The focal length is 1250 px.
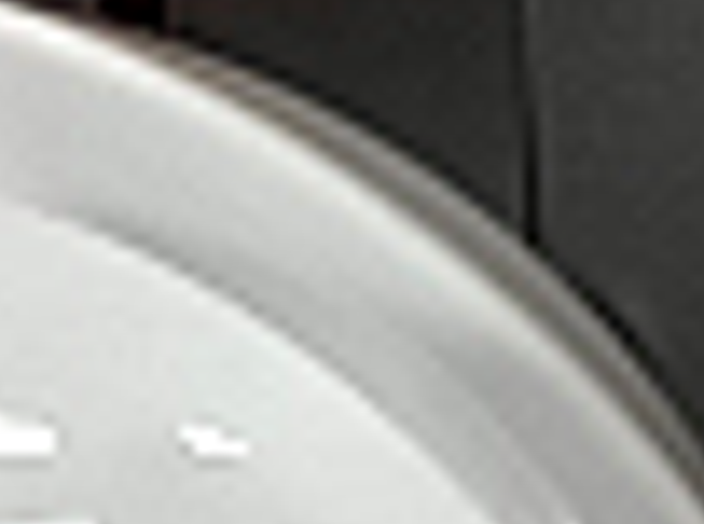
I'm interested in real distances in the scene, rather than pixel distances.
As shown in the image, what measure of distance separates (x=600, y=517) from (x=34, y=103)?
0.077m

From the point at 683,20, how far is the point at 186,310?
31.2cm

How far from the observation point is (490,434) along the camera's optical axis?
0.459ft

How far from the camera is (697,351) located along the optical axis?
1.315 ft

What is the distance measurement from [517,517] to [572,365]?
0.079 ft

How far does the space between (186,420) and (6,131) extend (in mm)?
41

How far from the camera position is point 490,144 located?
19.15 inches

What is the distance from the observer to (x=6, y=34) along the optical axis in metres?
0.138

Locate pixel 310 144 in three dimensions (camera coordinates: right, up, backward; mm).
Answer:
(-4, 13, -138)

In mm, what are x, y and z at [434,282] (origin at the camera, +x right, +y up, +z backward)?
(9, -2, -131)

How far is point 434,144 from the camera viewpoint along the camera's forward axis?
0.498 meters

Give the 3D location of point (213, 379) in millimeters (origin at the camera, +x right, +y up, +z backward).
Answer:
(-17, -15, -157)

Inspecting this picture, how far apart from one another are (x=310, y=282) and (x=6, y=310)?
4.2 centimetres

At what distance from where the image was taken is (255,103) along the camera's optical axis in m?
0.147

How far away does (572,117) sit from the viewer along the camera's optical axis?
436 mm

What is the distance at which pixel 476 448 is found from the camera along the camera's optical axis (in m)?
0.143

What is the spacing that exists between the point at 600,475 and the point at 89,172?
6.6 centimetres

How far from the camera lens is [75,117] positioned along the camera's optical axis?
14.1cm
